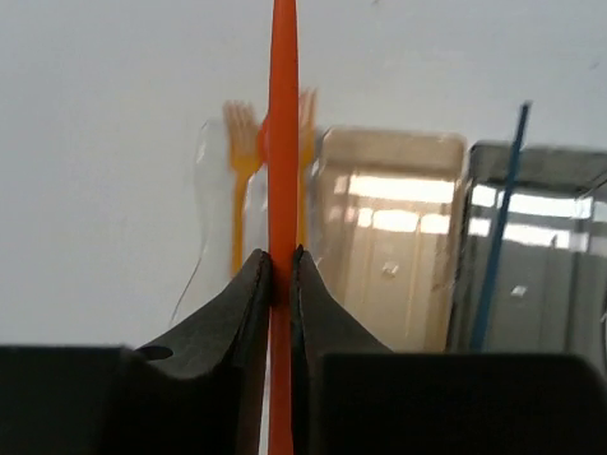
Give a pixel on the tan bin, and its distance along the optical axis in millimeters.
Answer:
(387, 241), 339 millimeters

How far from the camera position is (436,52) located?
1.123 ft

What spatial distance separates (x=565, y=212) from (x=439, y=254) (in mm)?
81

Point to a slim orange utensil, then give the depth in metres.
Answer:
[281,111], 0.128 metres

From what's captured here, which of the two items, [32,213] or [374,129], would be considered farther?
[32,213]

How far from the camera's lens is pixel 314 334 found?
0.281 feet

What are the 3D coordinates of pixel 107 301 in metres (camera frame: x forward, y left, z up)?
(0.401, 0.157, -0.059)

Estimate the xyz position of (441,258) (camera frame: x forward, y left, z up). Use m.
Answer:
(0.327, -0.090, -0.020)

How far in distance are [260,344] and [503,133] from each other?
0.277 meters

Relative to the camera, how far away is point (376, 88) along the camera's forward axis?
0.352 metres

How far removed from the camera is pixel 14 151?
1.463ft

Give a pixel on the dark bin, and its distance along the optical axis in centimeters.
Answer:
[552, 241], 31.0 centimeters

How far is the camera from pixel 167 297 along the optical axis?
385 mm

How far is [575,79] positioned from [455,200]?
0.108 metres

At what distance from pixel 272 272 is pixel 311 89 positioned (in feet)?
0.850

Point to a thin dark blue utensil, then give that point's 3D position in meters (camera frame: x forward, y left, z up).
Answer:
[496,241], at (0.285, -0.110, -0.008)

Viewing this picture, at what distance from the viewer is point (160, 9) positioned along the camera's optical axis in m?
0.414

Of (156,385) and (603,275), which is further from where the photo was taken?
(603,275)

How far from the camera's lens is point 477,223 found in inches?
11.40

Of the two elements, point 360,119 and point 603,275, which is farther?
point 360,119

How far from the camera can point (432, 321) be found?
325 millimetres
